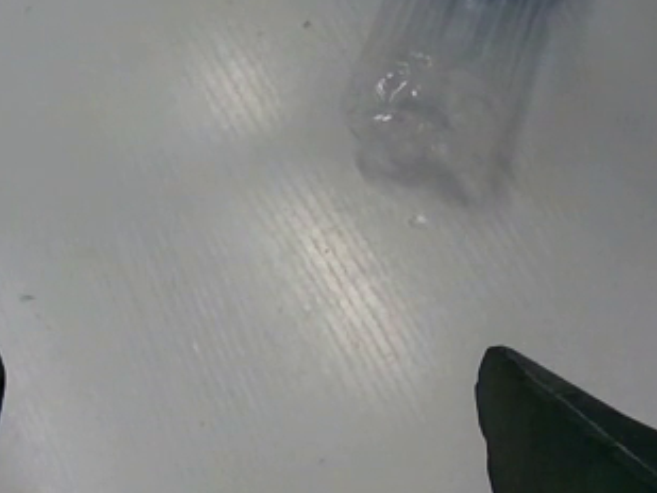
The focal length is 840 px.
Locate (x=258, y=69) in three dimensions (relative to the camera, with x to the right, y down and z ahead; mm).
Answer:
(-33, -82, 386)

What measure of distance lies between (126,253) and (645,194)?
222mm

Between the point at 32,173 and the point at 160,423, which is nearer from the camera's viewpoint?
the point at 160,423

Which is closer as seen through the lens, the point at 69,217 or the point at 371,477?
the point at 371,477

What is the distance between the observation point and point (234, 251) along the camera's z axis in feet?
1.19

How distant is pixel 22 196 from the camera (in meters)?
0.38

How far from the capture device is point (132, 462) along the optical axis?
34.3 cm

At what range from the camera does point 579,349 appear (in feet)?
1.11

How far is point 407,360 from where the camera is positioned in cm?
34.4

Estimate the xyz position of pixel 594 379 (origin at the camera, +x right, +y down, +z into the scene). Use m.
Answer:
(0.104, 0.052, 0.334)

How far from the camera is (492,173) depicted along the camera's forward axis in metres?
0.36

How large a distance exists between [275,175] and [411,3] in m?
0.10

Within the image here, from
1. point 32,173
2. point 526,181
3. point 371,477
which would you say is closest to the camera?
point 371,477

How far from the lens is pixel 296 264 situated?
359 mm

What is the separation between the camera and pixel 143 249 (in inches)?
14.51

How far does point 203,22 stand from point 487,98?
13.8 centimetres

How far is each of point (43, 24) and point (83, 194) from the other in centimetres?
9.5

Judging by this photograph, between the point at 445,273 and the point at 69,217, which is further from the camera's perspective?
the point at 69,217

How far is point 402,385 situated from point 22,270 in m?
0.18

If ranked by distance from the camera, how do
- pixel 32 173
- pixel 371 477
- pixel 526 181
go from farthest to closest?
pixel 32 173 > pixel 526 181 > pixel 371 477

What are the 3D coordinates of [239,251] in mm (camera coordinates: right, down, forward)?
(-39, 2, 364)

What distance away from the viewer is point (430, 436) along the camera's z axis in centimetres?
33.4
